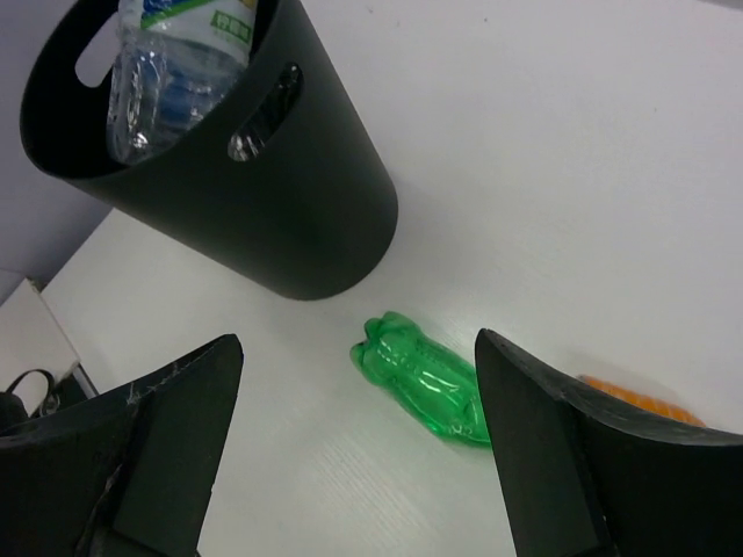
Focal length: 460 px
Prompt: If this photo were flipped vertically, would the green bottle at (424, 384) appear on the right or left side of the gripper?
A) right
B) left
Response: A)

Prompt: Pulling the bin at (257, 197) toward the side edge of the photo it's farthest from: left or right?
A) right
B) left
Response: A)

